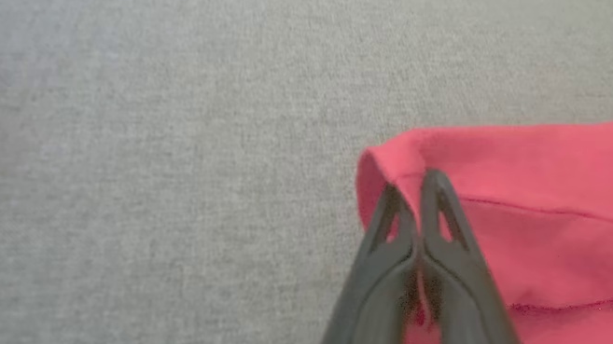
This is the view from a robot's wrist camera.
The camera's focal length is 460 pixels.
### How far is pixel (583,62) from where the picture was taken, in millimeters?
210 millimeters

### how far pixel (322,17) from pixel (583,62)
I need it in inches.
5.4 inches

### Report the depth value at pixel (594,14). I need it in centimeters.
25.0 centimeters

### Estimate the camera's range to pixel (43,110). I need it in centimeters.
17.4 centimeters

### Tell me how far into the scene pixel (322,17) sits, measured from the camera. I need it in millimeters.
220 millimeters

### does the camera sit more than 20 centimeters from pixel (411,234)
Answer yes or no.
no

